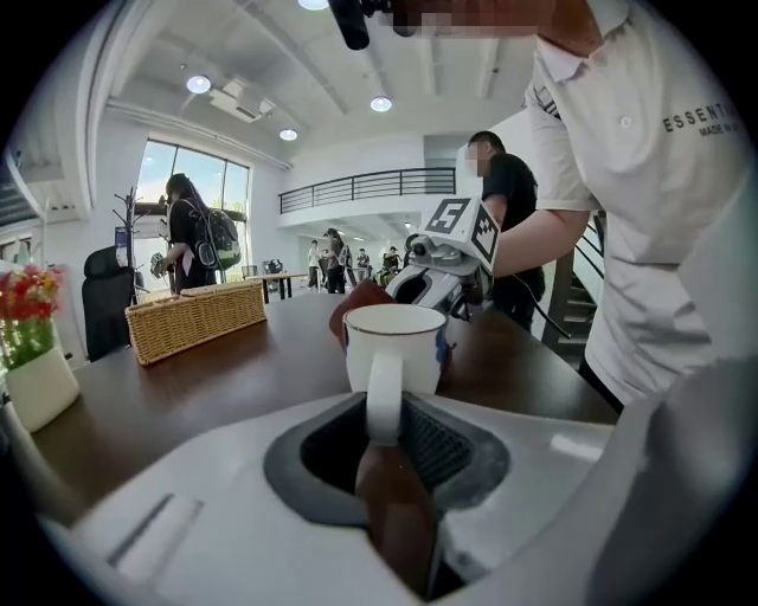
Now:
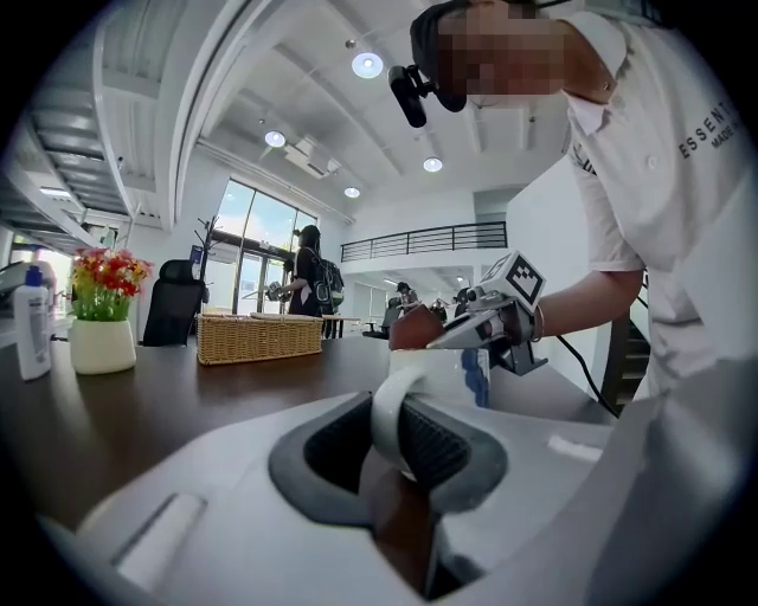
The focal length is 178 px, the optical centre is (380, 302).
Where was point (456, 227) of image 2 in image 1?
[404, 172]
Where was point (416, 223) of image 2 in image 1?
[361, 166]
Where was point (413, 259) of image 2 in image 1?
[359, 206]
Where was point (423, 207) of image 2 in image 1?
[369, 150]
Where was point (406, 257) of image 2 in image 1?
[352, 203]
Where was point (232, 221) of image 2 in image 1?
[153, 188]
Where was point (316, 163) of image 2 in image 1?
[247, 106]
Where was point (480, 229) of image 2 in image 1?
[429, 174]
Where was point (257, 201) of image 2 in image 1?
[180, 159]
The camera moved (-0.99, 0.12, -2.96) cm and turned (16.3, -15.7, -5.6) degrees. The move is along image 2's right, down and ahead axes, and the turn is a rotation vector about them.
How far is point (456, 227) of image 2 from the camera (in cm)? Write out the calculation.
Match in image 1: (404, 172)
Lens distortion: too large to triangulate
Depth: about 495.2 cm
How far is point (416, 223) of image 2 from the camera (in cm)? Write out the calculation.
Match in image 1: (361, 166)
Lens distortion: too large to triangulate
Depth: about 567.2 cm
